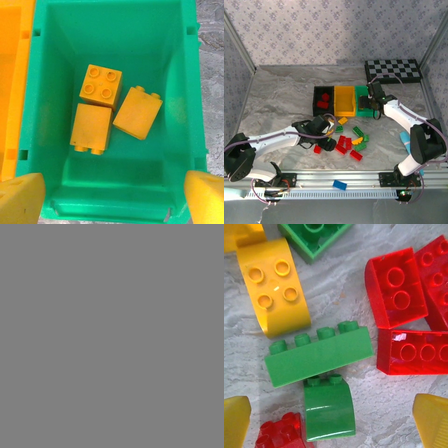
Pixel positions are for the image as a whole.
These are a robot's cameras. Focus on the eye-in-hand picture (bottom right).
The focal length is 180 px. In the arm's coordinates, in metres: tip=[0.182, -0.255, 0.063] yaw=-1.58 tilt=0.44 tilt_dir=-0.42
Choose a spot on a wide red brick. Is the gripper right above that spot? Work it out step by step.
Wide red brick: pixel (447, 285)
Spot straight below the gripper: (321, 385)
Error right in the picture ≈ 0.092 m
Error up in the picture ≈ 0.071 m
Picture right, in the arm's axes = (cos(yaw), sin(yaw)) = (cos(-1.58), sin(-1.58)) = (-0.009, -1.000)
Picture up, in the arm's axes = (-sin(yaw), cos(yaw)) = (1.000, -0.009)
Move = error right × picture right + error up × picture up = 0.092 × (-0.009, -1.000) + 0.071 × (1.000, -0.009) = (0.070, -0.093) m
New position = tip + move = (0.182, -0.255) + (0.070, -0.093) = (0.252, -0.348) m
Length of the move = √(0.070² + (-0.093)²) = 0.116 m
Lined up (within 0.02 m)? 0.116 ≥ 0.02, so no
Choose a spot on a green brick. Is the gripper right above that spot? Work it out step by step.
Green brick: pixel (314, 235)
Spot straight below the gripper: (321, 385)
Error right in the picture ≈ -0.005 m
Error up in the picture ≈ 0.097 m
Picture right, in the arm's axes = (cos(yaw), sin(yaw)) = (cos(-1.58), sin(-1.58)) = (-0.009, -1.000)
Picture up, in the arm's axes = (-sin(yaw), cos(yaw)) = (1.000, -0.009)
Move = error right × picture right + error up × picture up = -0.005 × (-0.009, -1.000) + 0.097 × (1.000, -0.009) = (0.097, 0.004) m
New position = tip + move = (0.182, -0.255) + (0.097, 0.004) = (0.279, -0.251) m
Length of the move = √(0.097² + 0.004²) = 0.097 m
Lined up (within 0.02 m)? 0.097 ≥ 0.02, so no
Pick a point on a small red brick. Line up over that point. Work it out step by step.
Small red brick: pixel (279, 434)
Spot straight below the gripper: (321, 385)
Error right in the picture ≈ -0.029 m
Error up in the picture ≈ -0.030 m
Picture right, in the arm's axes = (cos(yaw), sin(yaw)) = (cos(-1.58), sin(-1.58)) = (-0.009, -1.000)
Picture up, in the arm's axes = (-sin(yaw), cos(yaw)) = (1.000, -0.009)
Move = error right × picture right + error up × picture up = -0.029 × (-0.009, -1.000) + (-0.030) × (1.000, -0.009) = (-0.030, 0.029) m
New position = tip + move = (0.182, -0.255) + (-0.030, 0.029) = (0.152, -0.226) m
Length of the move = √((-0.030)² + 0.029²) = 0.042 m
Lined up to begin with (within 0.02 m)? 0.042 ≥ 0.02, so no
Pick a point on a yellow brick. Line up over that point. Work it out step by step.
Yellow brick: pixel (227, 233)
Spot straight below the gripper: (321, 385)
Error right in the picture ≈ -0.054 m
Error up in the picture ≈ 0.092 m
Picture right, in the arm's axes = (cos(yaw), sin(yaw)) = (cos(-1.58), sin(-1.58)) = (-0.009, -1.000)
Picture up, in the arm's axes = (-sin(yaw), cos(yaw)) = (1.000, -0.009)
Move = error right × picture right + error up × picture up = -0.054 × (-0.009, -1.000) + 0.092 × (1.000, -0.009) = (0.092, 0.053) m
New position = tip + move = (0.182, -0.255) + (0.092, 0.053) = (0.274, -0.202) m
Length of the move = √(0.092² + 0.053²) = 0.106 m
Lined up to begin with (within 0.02 m)? 0.106 ≥ 0.02, so no
